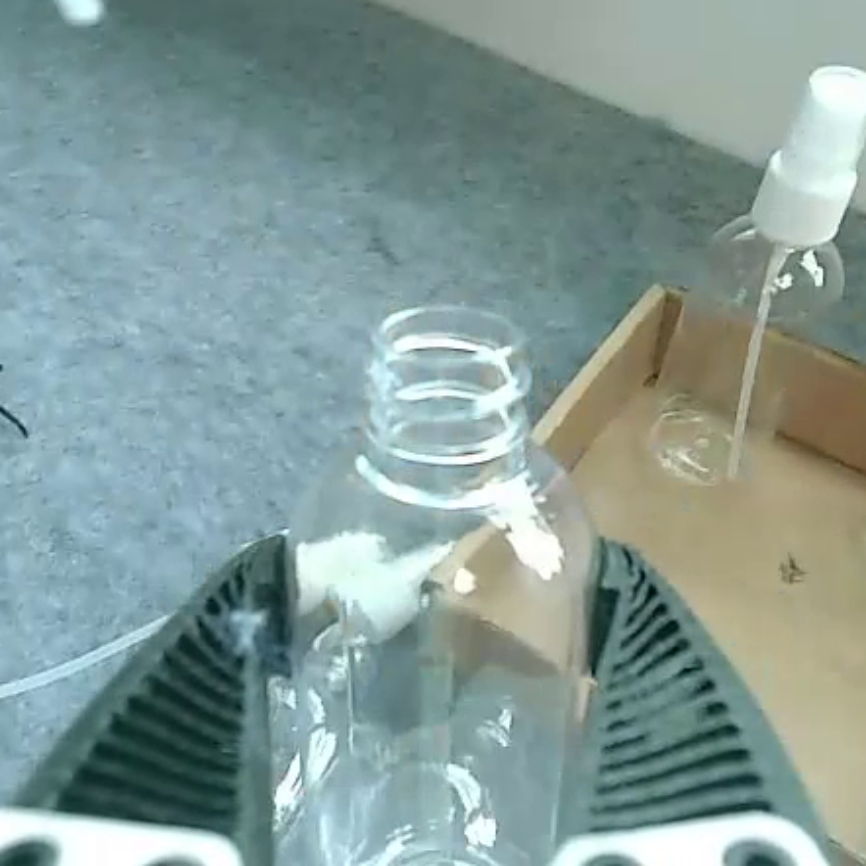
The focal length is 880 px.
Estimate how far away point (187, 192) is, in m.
0.399
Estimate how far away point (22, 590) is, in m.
0.254
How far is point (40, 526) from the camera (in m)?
0.270
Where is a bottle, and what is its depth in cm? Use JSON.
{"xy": [772, 269], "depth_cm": 24.3}
